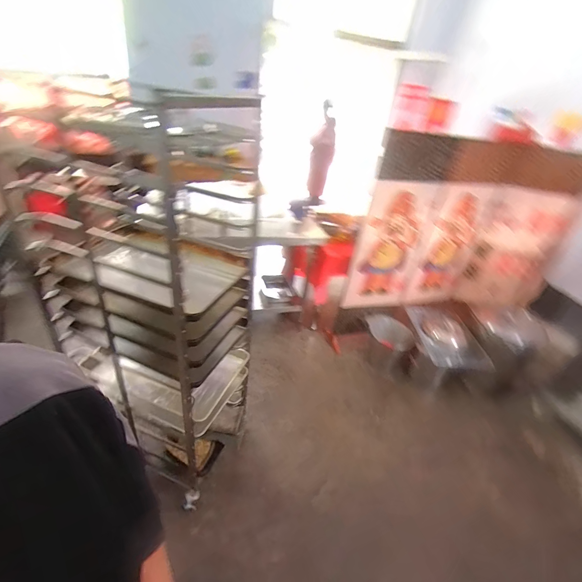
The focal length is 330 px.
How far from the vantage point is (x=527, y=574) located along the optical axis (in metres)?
1.43

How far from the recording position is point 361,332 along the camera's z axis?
2509 mm

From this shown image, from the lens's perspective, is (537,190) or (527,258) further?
(527,258)

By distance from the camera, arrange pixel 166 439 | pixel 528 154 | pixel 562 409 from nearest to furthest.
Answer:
pixel 166 439 < pixel 528 154 < pixel 562 409

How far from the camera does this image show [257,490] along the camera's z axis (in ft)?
5.24

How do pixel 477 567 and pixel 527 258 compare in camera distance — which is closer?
pixel 477 567

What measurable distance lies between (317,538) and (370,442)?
632 mm

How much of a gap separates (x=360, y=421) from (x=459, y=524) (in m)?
0.68

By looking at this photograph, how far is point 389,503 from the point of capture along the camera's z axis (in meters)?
1.72

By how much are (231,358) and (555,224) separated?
227.5cm

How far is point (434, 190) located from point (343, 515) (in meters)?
2.02

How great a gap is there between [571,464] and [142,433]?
2.37 metres

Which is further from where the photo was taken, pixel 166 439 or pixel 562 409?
pixel 562 409

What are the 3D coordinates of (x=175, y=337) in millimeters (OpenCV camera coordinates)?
(-354, 144, 1004)

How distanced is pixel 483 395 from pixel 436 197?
1367 mm

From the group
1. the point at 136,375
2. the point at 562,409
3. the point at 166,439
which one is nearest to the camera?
the point at 136,375

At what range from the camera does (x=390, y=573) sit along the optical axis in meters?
1.46

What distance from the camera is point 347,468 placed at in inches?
70.60

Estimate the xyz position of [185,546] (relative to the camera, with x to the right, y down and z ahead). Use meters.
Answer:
(-0.440, 1.067, 1.361)

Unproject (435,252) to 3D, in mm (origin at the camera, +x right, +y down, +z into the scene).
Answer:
(1083, -288, 2441)

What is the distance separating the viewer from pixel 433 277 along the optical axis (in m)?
2.55

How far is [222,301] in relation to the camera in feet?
3.73

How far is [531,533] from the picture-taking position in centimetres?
155.3
